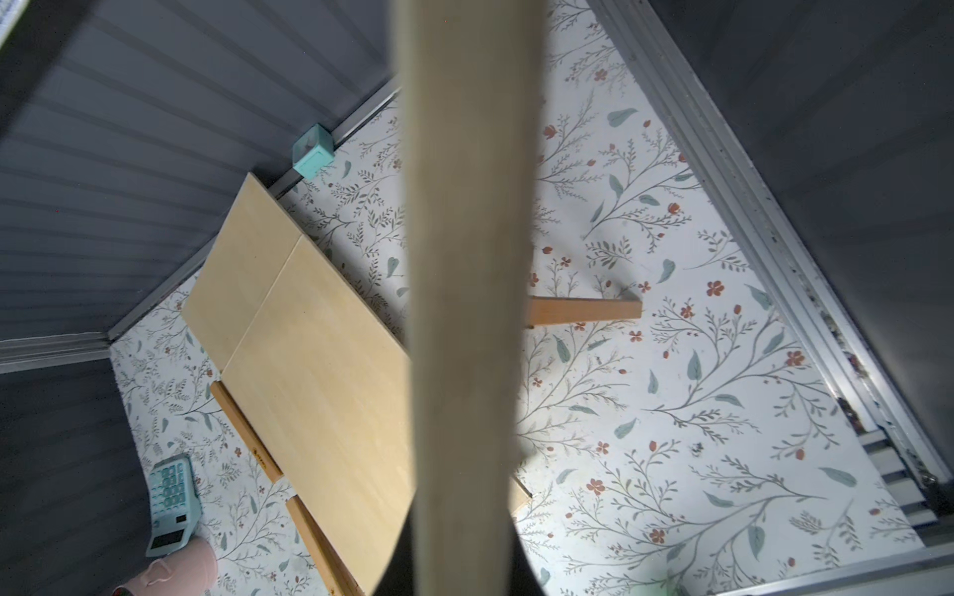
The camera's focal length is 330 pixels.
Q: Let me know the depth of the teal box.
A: Approx. 50.6 centimeters
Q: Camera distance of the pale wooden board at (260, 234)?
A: Approx. 52.3 centimeters
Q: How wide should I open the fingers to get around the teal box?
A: Approx. 7.5 centimeters
